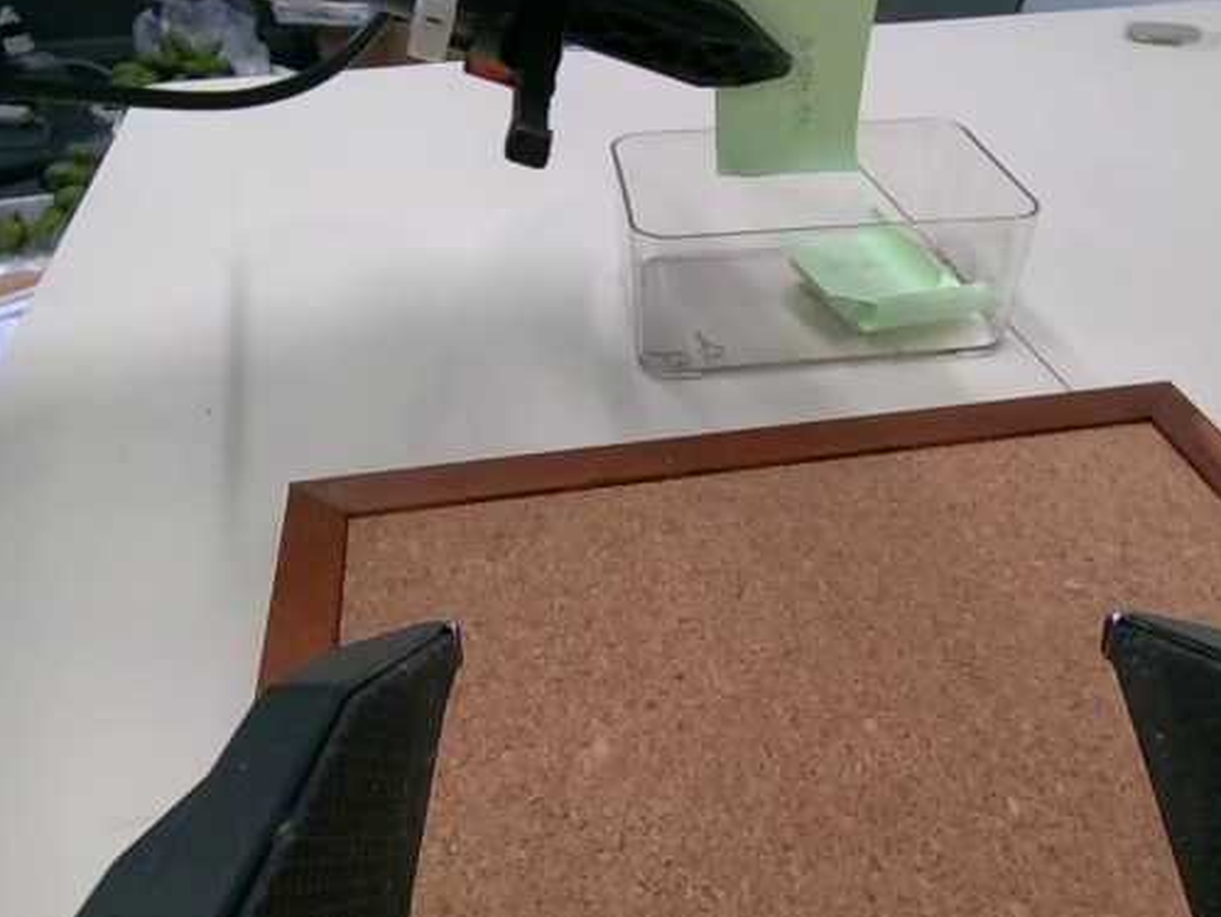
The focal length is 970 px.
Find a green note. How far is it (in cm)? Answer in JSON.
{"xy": [878, 278], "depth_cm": 38.1}
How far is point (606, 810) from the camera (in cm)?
21.4
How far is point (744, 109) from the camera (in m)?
0.340
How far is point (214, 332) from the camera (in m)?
0.382
